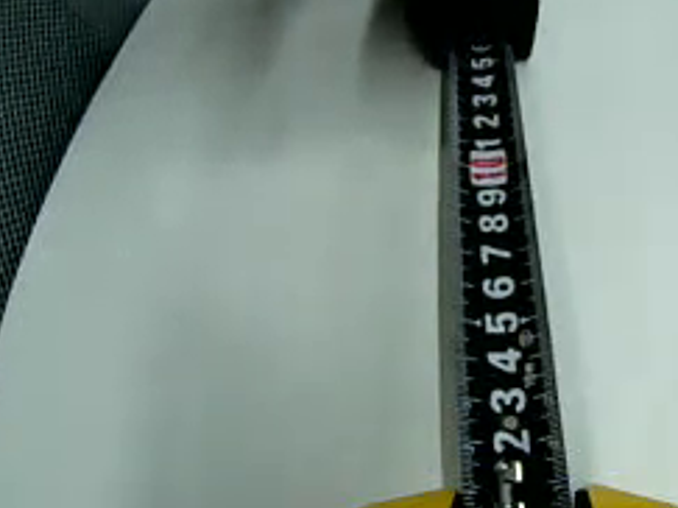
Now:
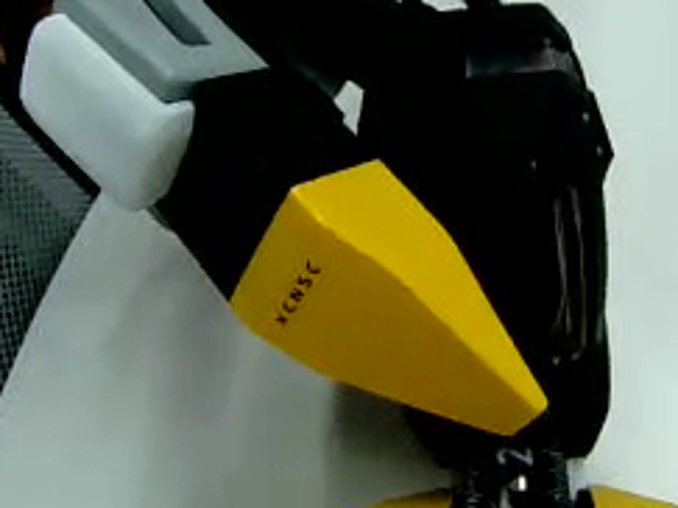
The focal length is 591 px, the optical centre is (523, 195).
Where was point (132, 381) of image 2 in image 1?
[201, 83]
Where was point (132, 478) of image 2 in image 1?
[202, 137]
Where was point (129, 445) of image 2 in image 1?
[200, 119]
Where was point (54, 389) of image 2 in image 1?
[131, 105]
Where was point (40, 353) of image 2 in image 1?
[116, 89]
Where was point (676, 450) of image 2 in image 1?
[592, 80]
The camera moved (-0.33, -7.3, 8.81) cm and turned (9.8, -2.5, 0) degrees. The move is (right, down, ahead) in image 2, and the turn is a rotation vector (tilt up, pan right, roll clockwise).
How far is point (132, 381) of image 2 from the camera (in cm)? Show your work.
In image 1: (201, 83)
Lens distortion: too large to triangulate
Estimated depth ≈ 16.4 cm
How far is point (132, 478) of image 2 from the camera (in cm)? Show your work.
In image 1: (202, 137)
Lens distortion: too large to triangulate
Estimated depth ≈ 13.8 cm
